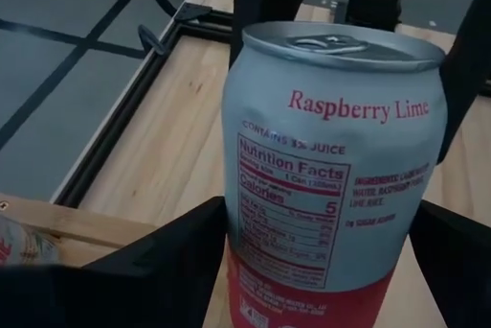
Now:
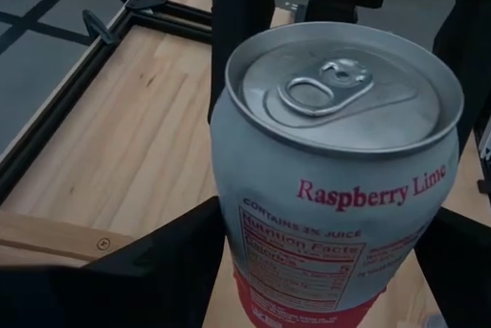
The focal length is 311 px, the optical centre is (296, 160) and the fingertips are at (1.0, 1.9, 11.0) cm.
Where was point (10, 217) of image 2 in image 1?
[86, 215]
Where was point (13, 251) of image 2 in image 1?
[88, 246]
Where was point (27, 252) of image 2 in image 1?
[98, 247]
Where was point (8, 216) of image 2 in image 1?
[85, 215]
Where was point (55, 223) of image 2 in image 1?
[121, 221]
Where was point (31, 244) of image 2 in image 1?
[100, 239]
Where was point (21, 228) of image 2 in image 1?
[94, 226]
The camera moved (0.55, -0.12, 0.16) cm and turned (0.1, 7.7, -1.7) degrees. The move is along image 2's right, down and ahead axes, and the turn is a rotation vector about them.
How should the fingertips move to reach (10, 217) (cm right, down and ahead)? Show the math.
In image 1: (86, 215)
Lens distortion: small
With the camera's turn undone = (86, 215) rotated by (-0.1, -7.7, 1.7) degrees = (17, 214)
Parallax in x = 17 − 10 = 7 px, too small to triangulate
Depth by eye ≈ 22.3 cm
Right of the camera ≈ -20.9 cm
Down from the camera ≈ 4.1 cm
From the fingertips = (right, down, depth) − fingertips = (-20.9, 4.1, 22.3) − (1.0, 1.9, 11.0) = (-21.9, 2.2, 11.3) cm
If I closed now, would that point be between the fingertips? no
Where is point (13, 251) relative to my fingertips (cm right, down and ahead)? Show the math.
In image 1: (88, 246)
Lens distortion: small
With the camera's turn undone = (88, 246) rotated by (-0.1, -7.7, 1.7) degrees = (18, 249)
Parallax in x = 18 − 13 = 5 px, too small to triangulate
Depth by eye ≈ 21.4 cm
Right of the camera ≈ -19.7 cm
Down from the camera ≈ 6.3 cm
From the fingertips = (right, down, depth) − fingertips = (-19.7, 6.3, 21.4) − (1.0, 1.9, 11.0) = (-20.7, 4.4, 10.4) cm
If I closed now, would that point be between the fingertips? no
